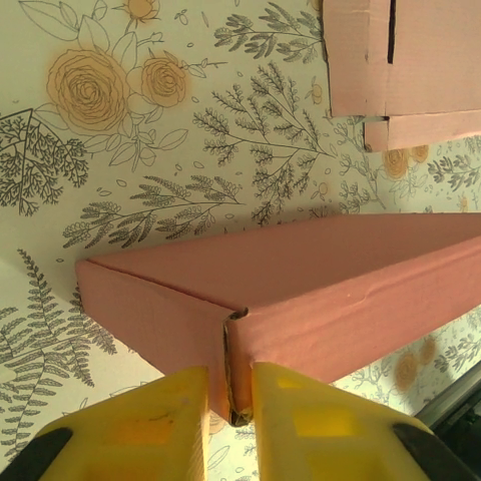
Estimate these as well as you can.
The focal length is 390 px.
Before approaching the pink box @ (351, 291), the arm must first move 1.3 inches to the right and 0.4 inches up.
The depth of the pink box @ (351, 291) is 4.3 inches.
